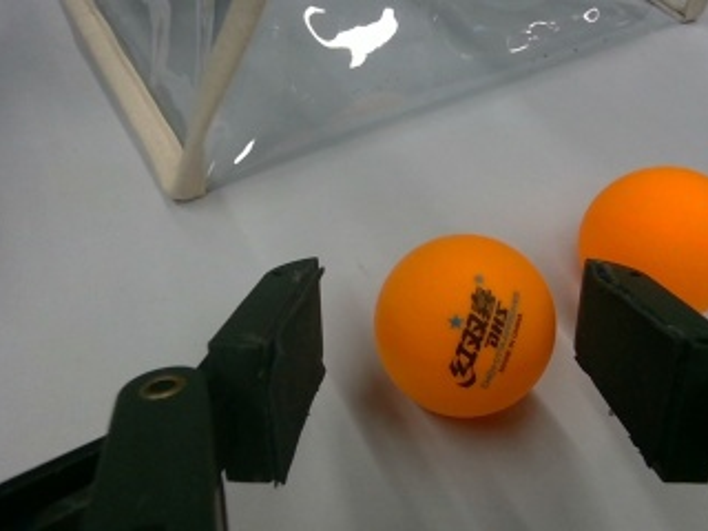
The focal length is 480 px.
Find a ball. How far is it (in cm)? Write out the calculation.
Location: (465, 306)
Opposite edges: (464, 235), (464, 417)
Apparent span = 417 - 235 = 182 px
True span: about 3.7 cm
Distance = focal length * true span / apparent span = 480 * 3.7 / 182 = 9.8 cm
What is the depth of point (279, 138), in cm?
16.7
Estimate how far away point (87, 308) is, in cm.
12.5
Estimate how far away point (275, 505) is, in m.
0.101
